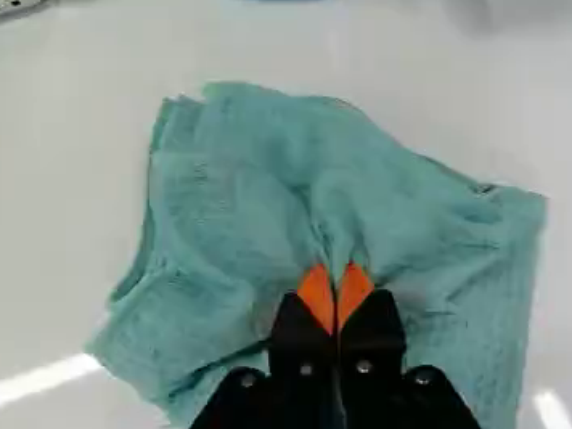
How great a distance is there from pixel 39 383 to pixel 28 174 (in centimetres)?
12.3

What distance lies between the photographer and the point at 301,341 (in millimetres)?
132

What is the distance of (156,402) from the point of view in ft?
0.612

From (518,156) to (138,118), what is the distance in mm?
242

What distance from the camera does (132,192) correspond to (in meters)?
0.245

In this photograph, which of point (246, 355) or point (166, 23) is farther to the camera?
point (166, 23)

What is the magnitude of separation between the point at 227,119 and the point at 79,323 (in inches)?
5.33

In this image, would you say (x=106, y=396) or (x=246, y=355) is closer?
(x=246, y=355)

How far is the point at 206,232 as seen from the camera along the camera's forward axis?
19.7 cm

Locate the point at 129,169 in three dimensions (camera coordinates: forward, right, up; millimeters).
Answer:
(250, -95, 28)

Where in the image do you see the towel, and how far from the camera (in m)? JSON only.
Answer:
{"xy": [452, 232], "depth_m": 0.193}

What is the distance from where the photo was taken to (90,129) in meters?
0.263

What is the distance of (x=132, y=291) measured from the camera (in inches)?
7.76

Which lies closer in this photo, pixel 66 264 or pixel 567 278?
pixel 567 278

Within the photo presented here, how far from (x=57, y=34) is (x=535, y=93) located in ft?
1.094

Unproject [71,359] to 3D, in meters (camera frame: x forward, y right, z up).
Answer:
(0.216, -0.111, -0.076)

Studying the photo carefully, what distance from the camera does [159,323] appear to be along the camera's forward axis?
0.190m

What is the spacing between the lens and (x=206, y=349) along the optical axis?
185 mm
